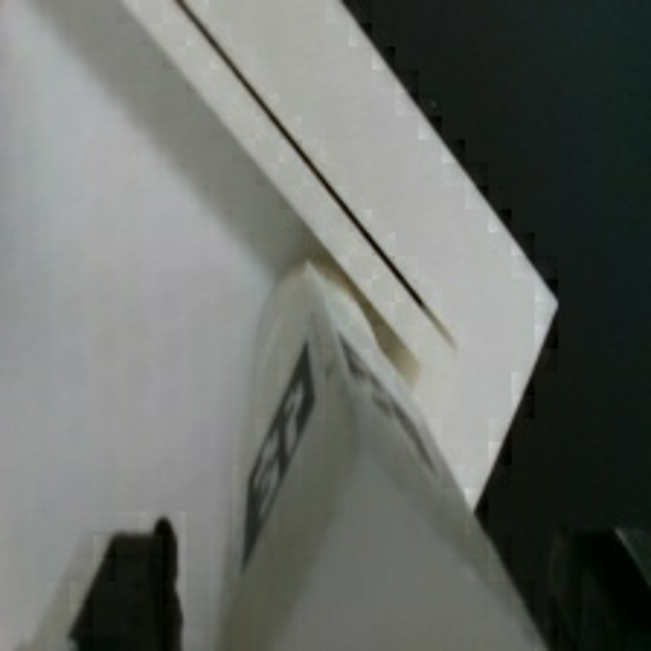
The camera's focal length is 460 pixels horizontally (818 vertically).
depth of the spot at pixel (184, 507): 14 cm
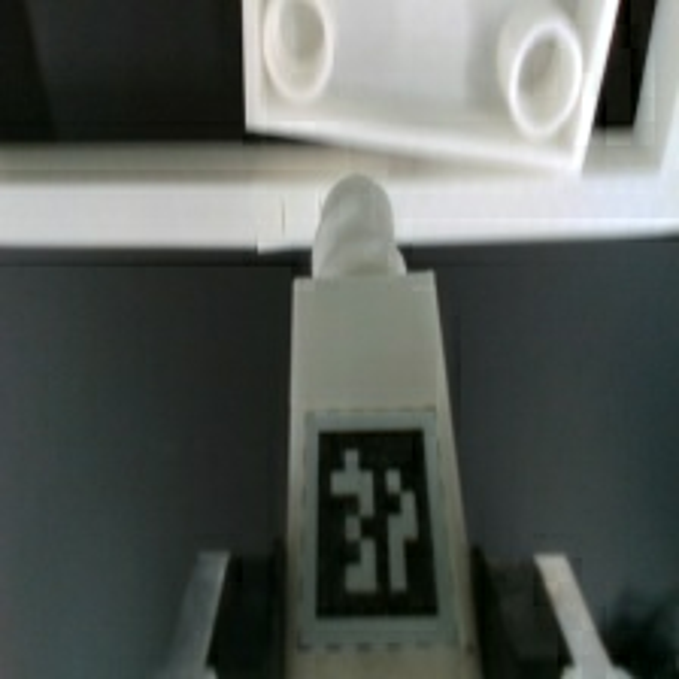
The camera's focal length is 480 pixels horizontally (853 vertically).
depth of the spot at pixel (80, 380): 32 cm
